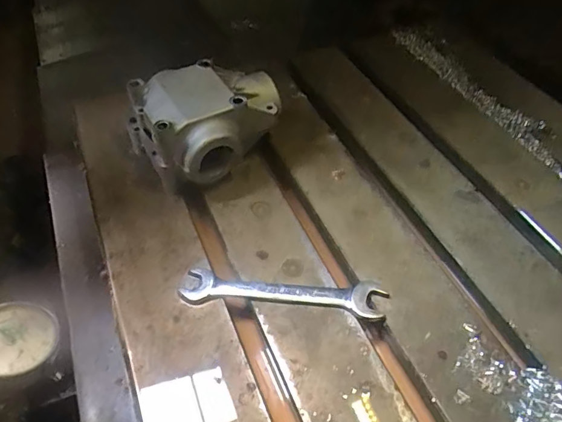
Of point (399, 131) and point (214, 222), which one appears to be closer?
point (214, 222)

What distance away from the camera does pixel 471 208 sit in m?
0.453

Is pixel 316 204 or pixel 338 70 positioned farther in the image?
pixel 338 70

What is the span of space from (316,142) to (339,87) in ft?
0.570

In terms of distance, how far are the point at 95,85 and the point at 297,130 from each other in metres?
0.647

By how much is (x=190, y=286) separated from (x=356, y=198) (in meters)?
0.192

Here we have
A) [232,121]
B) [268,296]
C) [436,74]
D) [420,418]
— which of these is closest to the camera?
[420,418]

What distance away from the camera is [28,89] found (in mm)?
1386

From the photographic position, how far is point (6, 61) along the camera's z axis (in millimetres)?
1388

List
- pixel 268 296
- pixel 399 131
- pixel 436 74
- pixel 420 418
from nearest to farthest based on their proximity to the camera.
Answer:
pixel 420 418, pixel 268 296, pixel 399 131, pixel 436 74

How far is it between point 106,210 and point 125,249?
6.2 cm

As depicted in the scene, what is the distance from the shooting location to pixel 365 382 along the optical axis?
0.345m

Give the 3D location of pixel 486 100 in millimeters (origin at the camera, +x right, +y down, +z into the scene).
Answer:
(263, -142, 562)

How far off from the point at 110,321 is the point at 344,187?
285 mm

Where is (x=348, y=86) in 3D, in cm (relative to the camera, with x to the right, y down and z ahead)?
(10.0, -18.5, 65.2)

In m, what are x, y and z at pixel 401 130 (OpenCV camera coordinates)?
(0.151, -0.101, 0.550)

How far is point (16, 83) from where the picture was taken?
1.384 m

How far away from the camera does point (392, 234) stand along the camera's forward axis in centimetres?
42.9

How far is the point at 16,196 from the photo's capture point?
4.133ft

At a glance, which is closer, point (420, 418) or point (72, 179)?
point (420, 418)

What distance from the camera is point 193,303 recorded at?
15.20 inches

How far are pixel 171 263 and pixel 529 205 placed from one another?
1.232 ft

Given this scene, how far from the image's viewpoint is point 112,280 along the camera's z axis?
402 mm
